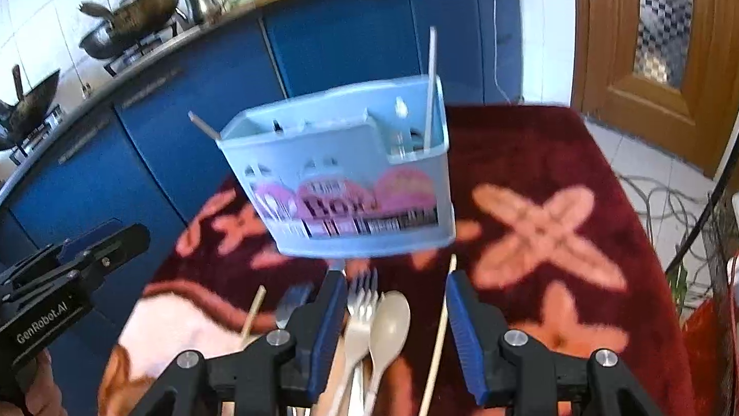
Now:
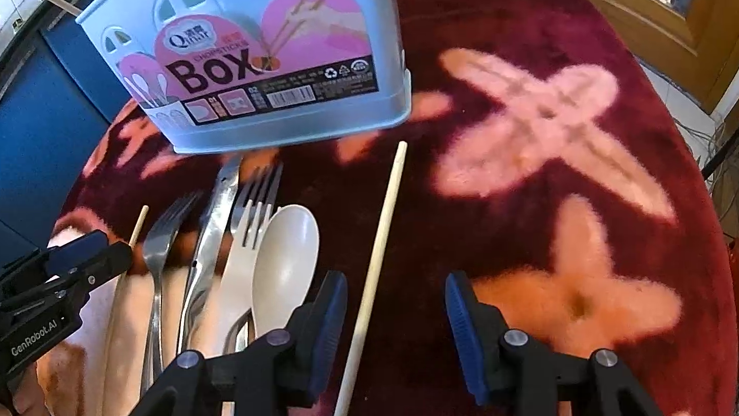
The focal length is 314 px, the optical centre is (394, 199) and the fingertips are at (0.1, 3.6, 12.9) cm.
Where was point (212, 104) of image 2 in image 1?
[327, 225]
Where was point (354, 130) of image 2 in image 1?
[421, 248]
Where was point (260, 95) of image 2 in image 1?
[364, 223]
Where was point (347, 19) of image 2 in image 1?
[424, 186]
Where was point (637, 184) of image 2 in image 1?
[599, 269]
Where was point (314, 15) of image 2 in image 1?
[405, 183]
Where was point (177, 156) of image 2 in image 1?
[284, 255]
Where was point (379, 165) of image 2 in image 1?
[439, 270]
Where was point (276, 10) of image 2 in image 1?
[385, 179]
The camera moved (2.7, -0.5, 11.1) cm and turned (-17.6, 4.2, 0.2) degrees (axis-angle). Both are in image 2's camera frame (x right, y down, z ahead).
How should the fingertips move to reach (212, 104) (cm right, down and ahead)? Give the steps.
In image 1: (327, 225)
Lens distortion: too large to triangulate
Depth by eye ≈ 15.6 cm
Right of the camera ≈ -10.7 cm
Down from the camera ≈ -5.6 cm
Offset = (right, down, depth) − fingertips = (-10.7, -5.6, 15.6) − (0.1, 3.6, 12.9) = (-10.8, -9.2, 2.7) cm
Would closing now pinch that exact spot? no
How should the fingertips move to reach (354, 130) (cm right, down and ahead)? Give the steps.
In image 1: (421, 248)
Lens distortion: small
With the camera's turn undone = (421, 248) rotated by (17.6, -4.2, -0.2) degrees = (398, 151)
Parallax in x = 398 − 354 = 44 px
Pixels from centre = 398 − 394 = 4 px
Depth = (focal length × move right − pixels from centre × move ahead) ÷ parallax = (314 × 2.7 − 4 × 11.1) ÷ 44 = (847.8 − 44.4) ÷ 44 = 803.4 ÷ 44 = 18.3 cm
Right of the camera = (x − centre x) × depth ÷ focal length = (354 − 394) × 18.3 ÷ 314 = -2.3 cm
Down from the camera = (y − centre y) × depth ÷ focal length = (130 − 199) × 18.3 ÷ 314 = -4.0 cm
Offset = (right, down, depth) − fingertips = (-2.3, -4.0, 18.3) − (0.1, 3.6, 12.9) = (-2.4, -7.6, 5.4) cm
Would closing now pinch that exact spot? no
